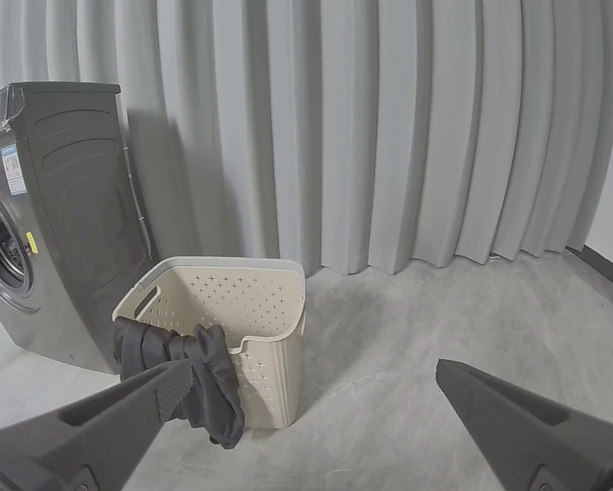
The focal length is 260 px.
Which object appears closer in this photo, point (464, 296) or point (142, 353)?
point (142, 353)

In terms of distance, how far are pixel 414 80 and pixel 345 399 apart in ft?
3.382

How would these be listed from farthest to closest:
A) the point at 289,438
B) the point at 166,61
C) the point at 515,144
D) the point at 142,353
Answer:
the point at 515,144, the point at 166,61, the point at 289,438, the point at 142,353

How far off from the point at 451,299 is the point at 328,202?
0.645 m

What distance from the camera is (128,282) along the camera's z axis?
0.773 m

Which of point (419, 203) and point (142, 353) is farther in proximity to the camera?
point (419, 203)

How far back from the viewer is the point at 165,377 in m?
0.085

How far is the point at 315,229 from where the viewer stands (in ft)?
3.593

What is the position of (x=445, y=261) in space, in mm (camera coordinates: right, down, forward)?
(651, 79, 1155)

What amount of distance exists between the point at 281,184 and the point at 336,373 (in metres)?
0.695

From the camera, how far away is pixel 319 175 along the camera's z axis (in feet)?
3.291

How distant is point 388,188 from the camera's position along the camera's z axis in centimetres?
101.1

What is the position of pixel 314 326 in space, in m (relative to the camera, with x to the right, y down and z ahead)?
(0.028, 0.284, 0.913)

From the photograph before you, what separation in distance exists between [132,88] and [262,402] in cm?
109.3

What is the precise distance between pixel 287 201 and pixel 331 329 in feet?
1.668

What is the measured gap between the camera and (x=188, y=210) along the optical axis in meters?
1.018

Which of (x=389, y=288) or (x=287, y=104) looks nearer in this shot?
(x=287, y=104)

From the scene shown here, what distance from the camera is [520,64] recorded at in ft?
2.339

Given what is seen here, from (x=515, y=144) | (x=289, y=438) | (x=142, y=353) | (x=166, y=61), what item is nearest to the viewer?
(x=142, y=353)

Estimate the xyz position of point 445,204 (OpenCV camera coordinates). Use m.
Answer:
(0.591, -0.170, 1.036)

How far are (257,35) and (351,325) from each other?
1060 mm

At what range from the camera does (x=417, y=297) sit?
1.022m

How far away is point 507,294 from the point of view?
0.977m
